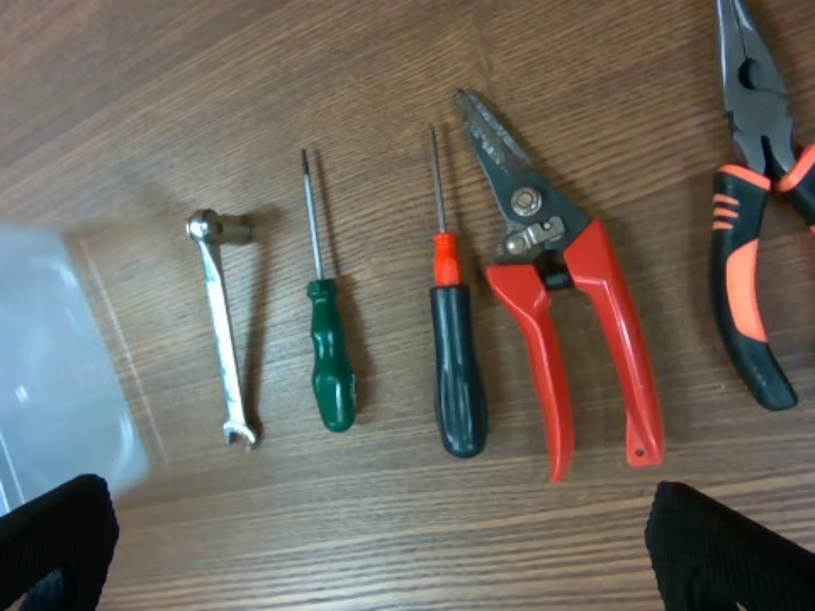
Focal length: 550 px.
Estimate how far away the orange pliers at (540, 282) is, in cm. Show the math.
True span ≈ 4.7 cm
Edge pixels: (498, 296), (614, 259)
Span in pixels = √((614 − 498)² + (296 − 259)²) = 122 px
Distance from the camera = focal length × true span / span in pixels = 550 × 4.7 / 122 = 21.2 cm
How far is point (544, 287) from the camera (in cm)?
22.5
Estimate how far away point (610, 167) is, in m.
0.23
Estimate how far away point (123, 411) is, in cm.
33.1
